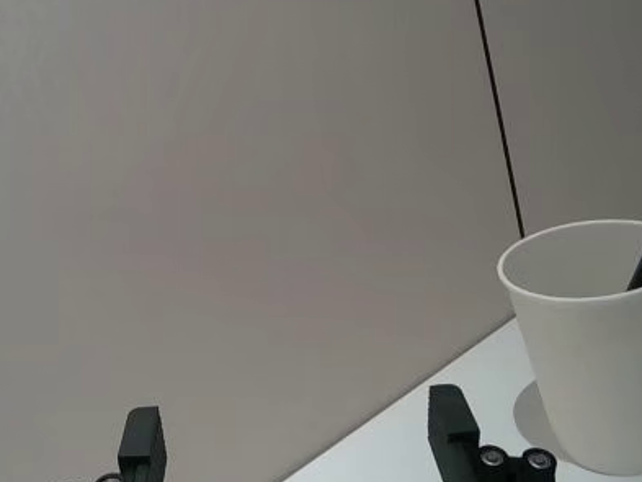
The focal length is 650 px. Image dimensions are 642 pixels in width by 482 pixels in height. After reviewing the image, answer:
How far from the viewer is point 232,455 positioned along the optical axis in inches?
15.47

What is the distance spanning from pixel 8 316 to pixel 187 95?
0.14 meters

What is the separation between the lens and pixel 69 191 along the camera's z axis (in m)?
0.31

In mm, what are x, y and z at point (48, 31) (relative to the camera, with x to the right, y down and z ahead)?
(-130, -99, 291)

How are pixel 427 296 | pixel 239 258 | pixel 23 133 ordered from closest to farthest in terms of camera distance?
pixel 23 133 < pixel 239 258 < pixel 427 296

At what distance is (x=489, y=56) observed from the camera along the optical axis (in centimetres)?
45.9

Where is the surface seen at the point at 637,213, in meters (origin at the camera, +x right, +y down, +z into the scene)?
(0.282, -0.026, 0.596)

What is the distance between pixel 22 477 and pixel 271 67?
255 mm

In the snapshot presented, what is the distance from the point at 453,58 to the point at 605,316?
21.1 cm

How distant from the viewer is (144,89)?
1.059ft

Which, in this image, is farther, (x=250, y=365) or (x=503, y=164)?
(x=503, y=164)

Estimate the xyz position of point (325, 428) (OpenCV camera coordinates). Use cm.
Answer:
(0.2, 12.3, 43.1)

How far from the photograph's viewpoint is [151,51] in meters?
0.32

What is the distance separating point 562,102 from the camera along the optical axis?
0.51 meters

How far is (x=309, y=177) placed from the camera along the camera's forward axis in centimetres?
39.0

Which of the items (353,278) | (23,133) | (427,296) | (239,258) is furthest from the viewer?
(427,296)

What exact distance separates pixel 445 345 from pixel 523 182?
13.8 cm

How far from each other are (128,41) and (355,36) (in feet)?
0.47

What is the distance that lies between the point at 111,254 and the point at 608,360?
0.816 ft

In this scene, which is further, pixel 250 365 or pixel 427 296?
pixel 427 296

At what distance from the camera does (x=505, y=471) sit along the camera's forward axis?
158 millimetres

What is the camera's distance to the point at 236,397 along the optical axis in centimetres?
38.8

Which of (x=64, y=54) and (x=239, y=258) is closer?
(x=64, y=54)
